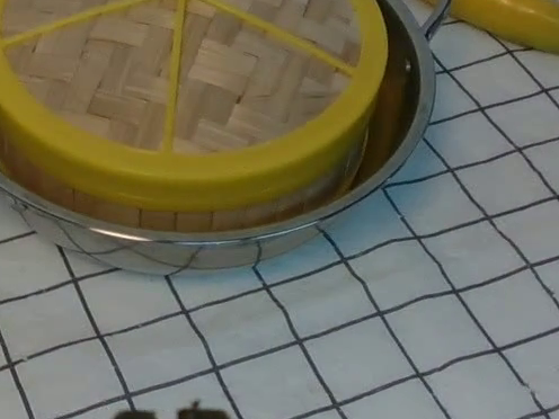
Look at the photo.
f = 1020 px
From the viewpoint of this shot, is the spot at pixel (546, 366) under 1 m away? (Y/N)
Y.
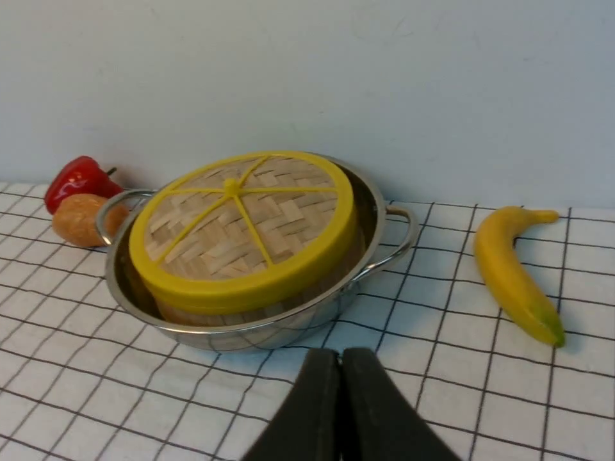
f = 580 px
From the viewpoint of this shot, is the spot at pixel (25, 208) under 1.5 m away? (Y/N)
Y.
